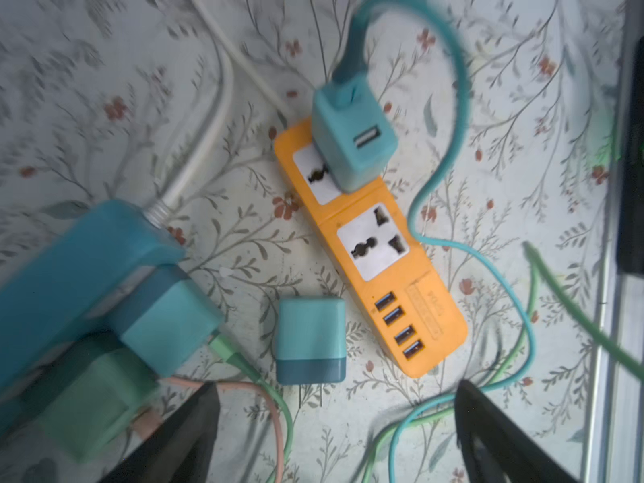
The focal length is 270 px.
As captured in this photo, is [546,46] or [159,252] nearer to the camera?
[159,252]

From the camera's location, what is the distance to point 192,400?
0.085 m

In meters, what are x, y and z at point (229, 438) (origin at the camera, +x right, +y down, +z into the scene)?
(-0.058, 0.115, 0.173)

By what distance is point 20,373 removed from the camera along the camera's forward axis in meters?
0.126

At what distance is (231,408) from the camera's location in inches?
6.88

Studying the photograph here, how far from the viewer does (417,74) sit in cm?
20.4

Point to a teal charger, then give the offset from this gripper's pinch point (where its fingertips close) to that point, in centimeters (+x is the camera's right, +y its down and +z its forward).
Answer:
(352,143), offset (0.9, -9.0, 2.1)

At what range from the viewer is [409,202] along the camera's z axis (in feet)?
0.639

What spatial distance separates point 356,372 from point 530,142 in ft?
0.697

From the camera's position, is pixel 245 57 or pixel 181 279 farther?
pixel 245 57

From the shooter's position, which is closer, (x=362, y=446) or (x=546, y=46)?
(x=362, y=446)

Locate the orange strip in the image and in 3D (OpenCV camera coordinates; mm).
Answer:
(371, 250), at (30, 5, 160)

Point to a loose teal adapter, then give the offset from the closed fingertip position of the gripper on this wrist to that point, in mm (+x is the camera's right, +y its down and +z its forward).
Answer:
(309, 338), offset (-11, 2, 60)

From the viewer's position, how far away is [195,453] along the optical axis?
8.3 centimetres

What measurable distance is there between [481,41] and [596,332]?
231 mm

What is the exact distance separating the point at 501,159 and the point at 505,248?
64 millimetres

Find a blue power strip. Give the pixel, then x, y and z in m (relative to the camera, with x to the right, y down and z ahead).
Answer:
(52, 272), at (-0.120, 0.013, 0.127)

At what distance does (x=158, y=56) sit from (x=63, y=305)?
15.8 centimetres

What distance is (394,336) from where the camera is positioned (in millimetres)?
157

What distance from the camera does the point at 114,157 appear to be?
18.2 cm

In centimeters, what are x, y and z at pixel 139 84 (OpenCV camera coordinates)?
(-12.2, -9.9, 18.7)
